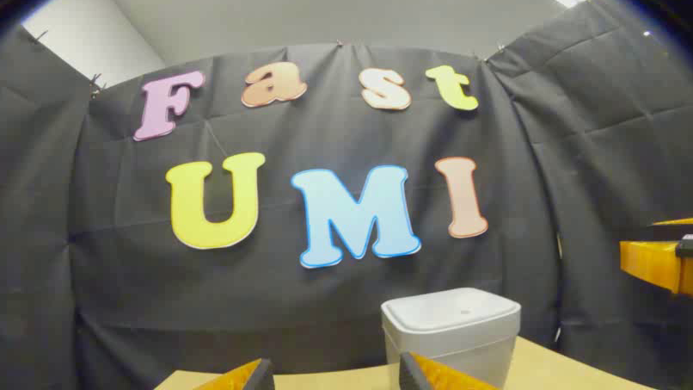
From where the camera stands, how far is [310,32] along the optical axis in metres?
1.771

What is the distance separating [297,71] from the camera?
3.450ft

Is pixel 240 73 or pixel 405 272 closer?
pixel 405 272

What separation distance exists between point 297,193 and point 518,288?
962 millimetres

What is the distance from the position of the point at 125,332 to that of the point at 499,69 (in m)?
2.240

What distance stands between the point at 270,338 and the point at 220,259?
13.24 inches

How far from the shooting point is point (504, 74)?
46.59 inches

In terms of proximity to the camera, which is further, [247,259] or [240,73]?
[240,73]

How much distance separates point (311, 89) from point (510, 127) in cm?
90.6

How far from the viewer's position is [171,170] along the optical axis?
85.6 cm

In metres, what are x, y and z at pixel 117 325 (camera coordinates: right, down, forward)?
(-0.886, 0.530, 0.664)

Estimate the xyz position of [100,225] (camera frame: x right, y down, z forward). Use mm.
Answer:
(-978, 83, 767)

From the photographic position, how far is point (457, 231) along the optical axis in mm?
949

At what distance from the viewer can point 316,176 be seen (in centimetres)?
91.5

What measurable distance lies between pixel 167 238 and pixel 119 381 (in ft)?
2.656

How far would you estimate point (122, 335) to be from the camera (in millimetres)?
656

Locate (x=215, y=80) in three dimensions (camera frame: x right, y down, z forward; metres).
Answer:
(-0.538, -0.588, 1.000)

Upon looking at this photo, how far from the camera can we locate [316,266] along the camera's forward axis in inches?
32.69

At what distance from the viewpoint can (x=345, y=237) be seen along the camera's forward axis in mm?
866

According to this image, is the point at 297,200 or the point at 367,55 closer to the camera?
the point at 297,200

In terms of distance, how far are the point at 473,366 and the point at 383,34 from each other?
1.858 metres
